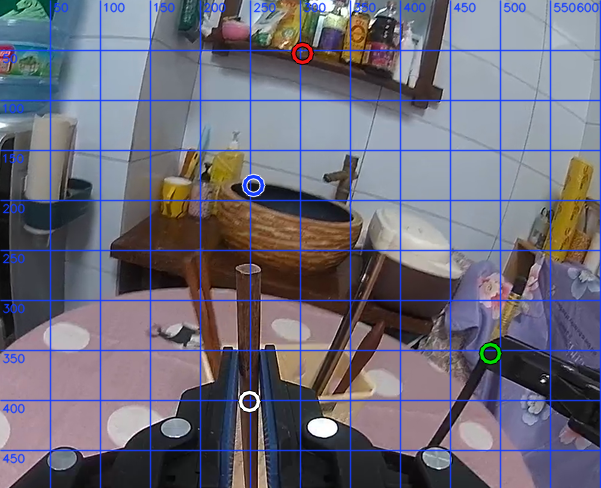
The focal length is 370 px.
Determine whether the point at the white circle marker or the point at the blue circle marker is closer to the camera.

The point at the white circle marker, it seems.

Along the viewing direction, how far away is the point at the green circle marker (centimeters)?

Roughly 16.8 centimetres.

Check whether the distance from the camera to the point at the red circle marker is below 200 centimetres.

yes

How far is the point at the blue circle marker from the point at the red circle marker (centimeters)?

Straight line: 42.9 centimetres.

